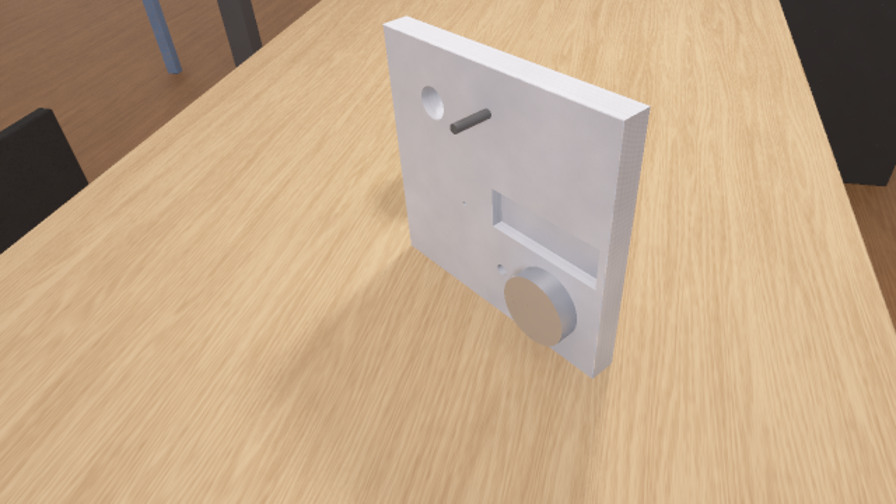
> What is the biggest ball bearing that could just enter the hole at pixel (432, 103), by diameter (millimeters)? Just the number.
25
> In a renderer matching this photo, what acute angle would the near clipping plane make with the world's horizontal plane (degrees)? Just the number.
51
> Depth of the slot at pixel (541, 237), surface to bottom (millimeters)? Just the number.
9
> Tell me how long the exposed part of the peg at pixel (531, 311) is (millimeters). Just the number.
15
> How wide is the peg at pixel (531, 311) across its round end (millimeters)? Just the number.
55
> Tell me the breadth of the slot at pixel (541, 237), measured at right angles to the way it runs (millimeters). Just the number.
32
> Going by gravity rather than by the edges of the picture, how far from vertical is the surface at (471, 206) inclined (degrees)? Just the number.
0
